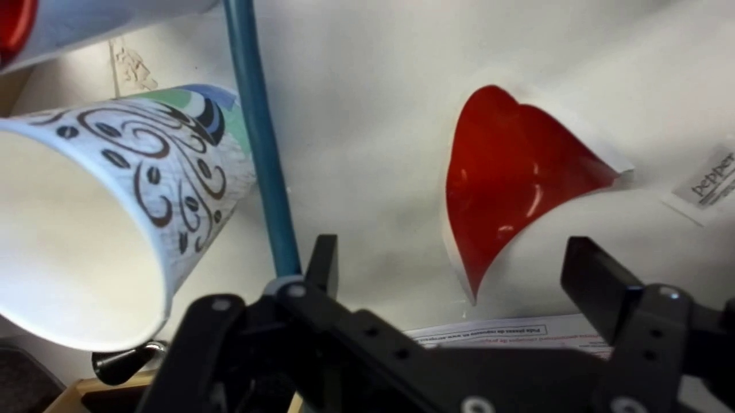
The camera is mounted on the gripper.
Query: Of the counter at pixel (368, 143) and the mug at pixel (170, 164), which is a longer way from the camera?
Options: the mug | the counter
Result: the counter
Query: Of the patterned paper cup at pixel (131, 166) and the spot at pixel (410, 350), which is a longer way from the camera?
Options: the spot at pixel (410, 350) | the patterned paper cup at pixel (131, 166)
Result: the patterned paper cup at pixel (131, 166)
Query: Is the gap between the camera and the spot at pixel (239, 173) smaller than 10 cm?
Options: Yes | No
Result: No
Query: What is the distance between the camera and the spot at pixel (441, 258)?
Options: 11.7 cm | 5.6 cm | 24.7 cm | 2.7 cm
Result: 24.7 cm
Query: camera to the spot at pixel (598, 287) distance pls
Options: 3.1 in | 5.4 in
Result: 5.4 in
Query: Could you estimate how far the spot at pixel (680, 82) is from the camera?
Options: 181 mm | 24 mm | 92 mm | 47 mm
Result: 181 mm
